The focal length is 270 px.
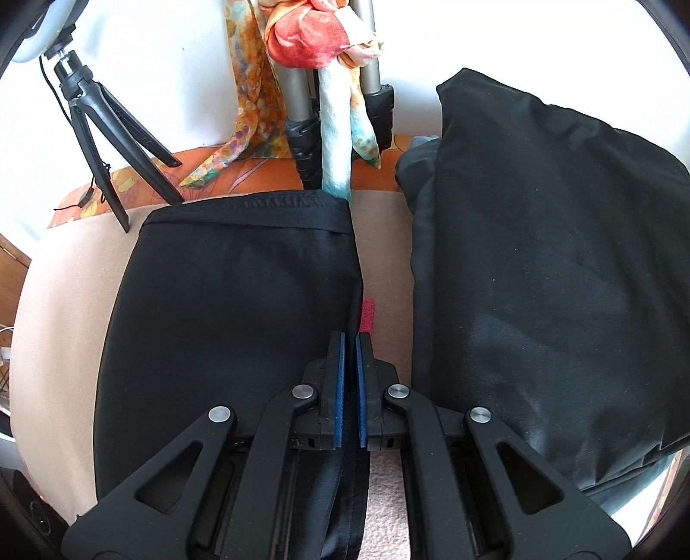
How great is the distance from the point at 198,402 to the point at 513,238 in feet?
0.56

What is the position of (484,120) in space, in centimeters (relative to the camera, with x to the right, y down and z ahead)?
(7.6, -8.5, 11.5)

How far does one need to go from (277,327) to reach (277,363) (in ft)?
0.06

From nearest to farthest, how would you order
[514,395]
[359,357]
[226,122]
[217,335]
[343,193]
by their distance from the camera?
[514,395], [359,357], [217,335], [343,193], [226,122]

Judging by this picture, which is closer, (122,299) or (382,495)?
(382,495)

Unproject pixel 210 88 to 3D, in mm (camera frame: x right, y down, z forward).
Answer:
(-138, -189, 196)

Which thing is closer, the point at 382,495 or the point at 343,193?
the point at 382,495

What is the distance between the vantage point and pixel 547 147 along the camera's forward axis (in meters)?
0.11

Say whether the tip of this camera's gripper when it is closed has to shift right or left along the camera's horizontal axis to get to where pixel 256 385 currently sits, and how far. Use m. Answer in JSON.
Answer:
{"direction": "left", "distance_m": 0.045}

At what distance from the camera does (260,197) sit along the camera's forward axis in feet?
0.51

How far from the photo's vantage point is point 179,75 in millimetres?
174

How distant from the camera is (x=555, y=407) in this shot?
6.8cm

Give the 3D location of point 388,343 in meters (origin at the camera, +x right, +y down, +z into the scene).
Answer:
(0.025, 0.041, 0.153)

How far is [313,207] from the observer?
0.15m

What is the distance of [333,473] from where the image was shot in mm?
91

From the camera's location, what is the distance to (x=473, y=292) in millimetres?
91

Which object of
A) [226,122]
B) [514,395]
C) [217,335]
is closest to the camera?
[514,395]

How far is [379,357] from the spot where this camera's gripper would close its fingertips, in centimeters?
3.1

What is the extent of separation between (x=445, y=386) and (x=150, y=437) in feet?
0.52

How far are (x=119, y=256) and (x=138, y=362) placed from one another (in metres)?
0.17

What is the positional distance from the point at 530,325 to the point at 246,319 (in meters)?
0.13

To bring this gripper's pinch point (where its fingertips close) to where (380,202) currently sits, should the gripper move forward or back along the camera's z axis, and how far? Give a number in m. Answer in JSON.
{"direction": "forward", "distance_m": 0.070}

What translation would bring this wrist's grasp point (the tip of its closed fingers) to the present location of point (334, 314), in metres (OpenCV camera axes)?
(-0.007, -0.016, 0.003)

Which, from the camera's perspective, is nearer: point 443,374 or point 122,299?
point 443,374

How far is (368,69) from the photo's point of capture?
0.463 ft

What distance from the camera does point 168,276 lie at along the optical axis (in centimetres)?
14.0
